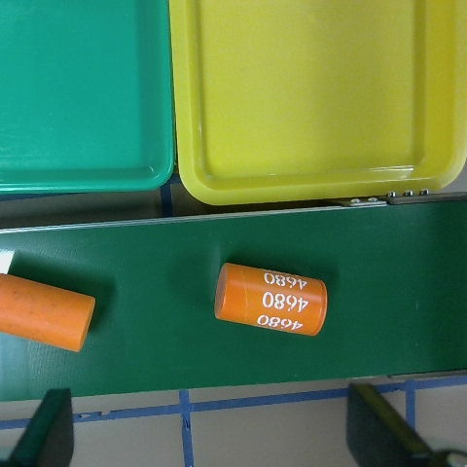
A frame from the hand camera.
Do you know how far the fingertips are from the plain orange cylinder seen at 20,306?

24.6 cm

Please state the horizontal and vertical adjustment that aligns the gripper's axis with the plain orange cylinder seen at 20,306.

13.6 cm to the left / 2.4 cm down

